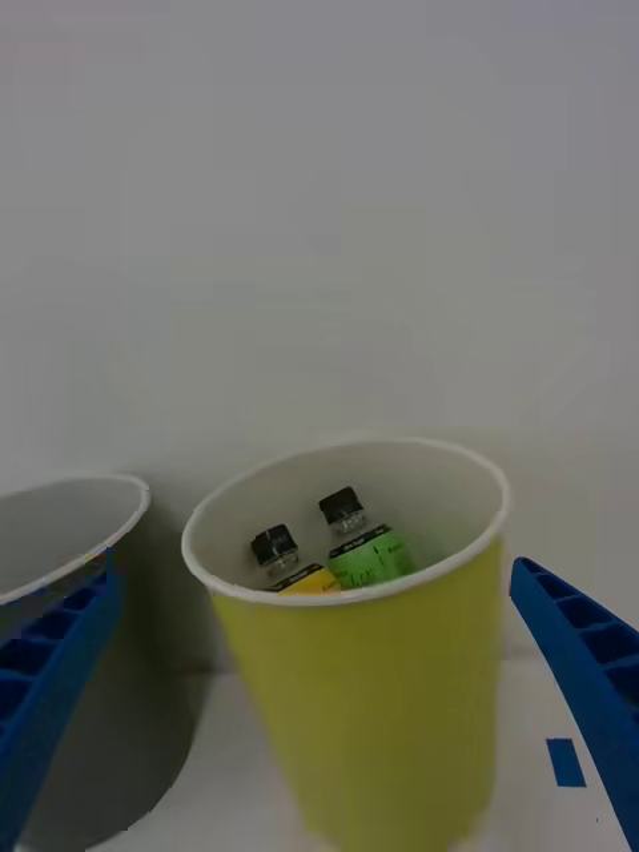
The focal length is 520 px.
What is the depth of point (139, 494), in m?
0.425
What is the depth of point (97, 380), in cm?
43.5
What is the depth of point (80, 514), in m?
0.461
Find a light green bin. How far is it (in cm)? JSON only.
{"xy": [374, 680], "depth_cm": 27.3}
